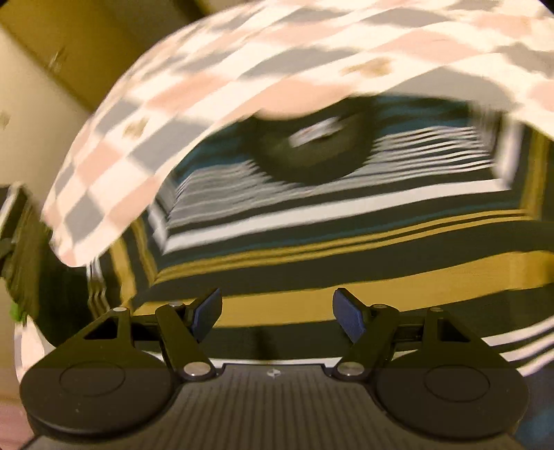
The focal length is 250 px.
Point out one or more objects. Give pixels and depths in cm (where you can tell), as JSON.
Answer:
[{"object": "wall", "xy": [24, 104]}, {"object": "striped sweater", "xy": [346, 235], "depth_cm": 20.9}]

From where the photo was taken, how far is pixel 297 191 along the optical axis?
251 mm

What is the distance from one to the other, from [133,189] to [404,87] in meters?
0.44

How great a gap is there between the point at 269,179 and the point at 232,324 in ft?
0.50

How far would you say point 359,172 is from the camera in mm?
234

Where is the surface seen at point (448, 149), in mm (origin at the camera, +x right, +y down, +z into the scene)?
(172, -84, 205)

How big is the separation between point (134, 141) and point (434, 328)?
22.12 inches

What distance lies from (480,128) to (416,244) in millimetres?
168

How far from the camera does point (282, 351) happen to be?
0.18m

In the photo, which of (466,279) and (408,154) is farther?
(408,154)

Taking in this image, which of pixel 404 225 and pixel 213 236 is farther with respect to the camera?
pixel 213 236

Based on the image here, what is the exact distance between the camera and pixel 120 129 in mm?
487

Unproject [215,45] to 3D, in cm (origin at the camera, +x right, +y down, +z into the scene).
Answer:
(-15.9, -50.1, 53.7)

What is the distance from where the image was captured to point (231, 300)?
0.724 ft

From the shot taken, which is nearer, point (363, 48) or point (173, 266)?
point (173, 266)

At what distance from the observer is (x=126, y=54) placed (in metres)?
1.54

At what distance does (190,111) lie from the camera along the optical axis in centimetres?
41.2

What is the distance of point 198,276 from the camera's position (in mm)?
246
